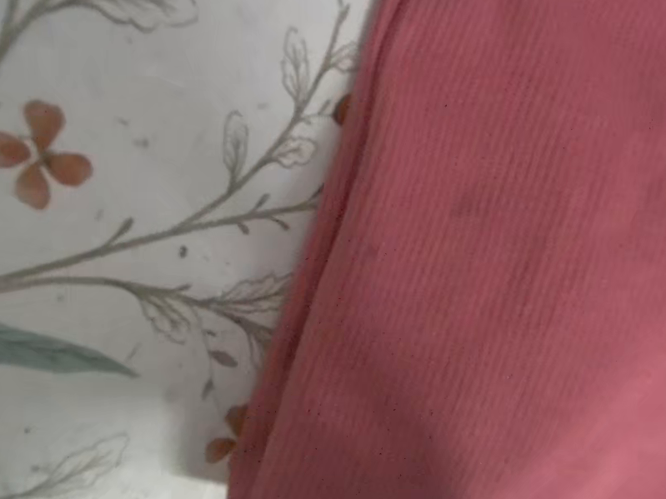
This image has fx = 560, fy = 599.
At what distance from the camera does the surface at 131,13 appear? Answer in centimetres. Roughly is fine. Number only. 8
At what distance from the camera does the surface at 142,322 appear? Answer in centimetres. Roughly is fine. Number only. 9
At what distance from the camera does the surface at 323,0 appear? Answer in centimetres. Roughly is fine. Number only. 10
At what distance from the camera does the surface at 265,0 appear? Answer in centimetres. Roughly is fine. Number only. 10
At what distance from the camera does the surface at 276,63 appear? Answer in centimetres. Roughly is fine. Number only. 10
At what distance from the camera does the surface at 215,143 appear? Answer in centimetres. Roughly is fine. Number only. 9
